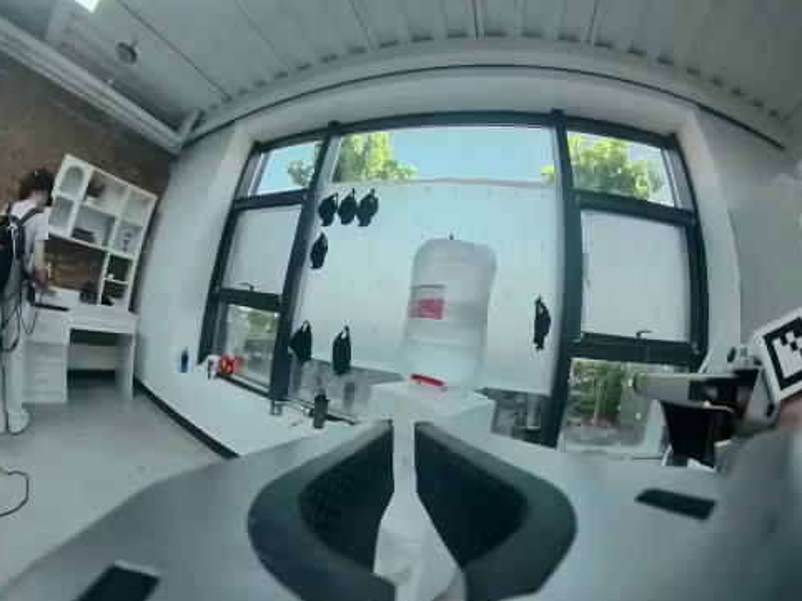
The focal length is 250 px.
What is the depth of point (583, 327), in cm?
117.1
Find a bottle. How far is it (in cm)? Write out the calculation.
Pixel: (443, 347)
Edge pixels: (438, 383), (458, 241)
Span in the image = sqrt((458 - 438)**2 + (383 - 241)**2) = 143 px
True span ~ 41.6 cm
Distance from the camera = focal length * true span / span in the image = 250 * 41.6 / 143 = 72.7 cm
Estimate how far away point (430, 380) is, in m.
0.69
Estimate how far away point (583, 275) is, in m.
1.20
